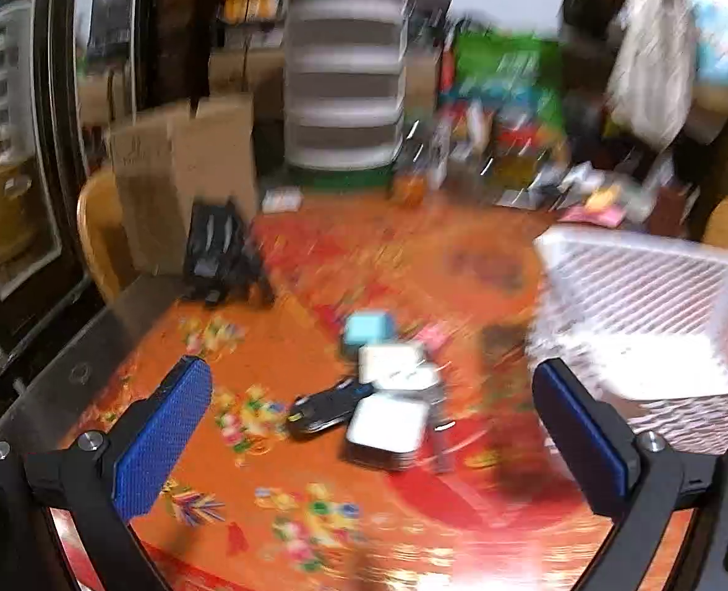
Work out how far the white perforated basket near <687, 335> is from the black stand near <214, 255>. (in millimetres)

Approximately 596 mm.

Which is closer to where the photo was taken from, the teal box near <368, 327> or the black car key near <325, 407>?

The black car key.

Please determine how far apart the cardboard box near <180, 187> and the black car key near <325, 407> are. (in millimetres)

Approximately 306 mm.

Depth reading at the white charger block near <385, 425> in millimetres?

Approximately 269 mm.

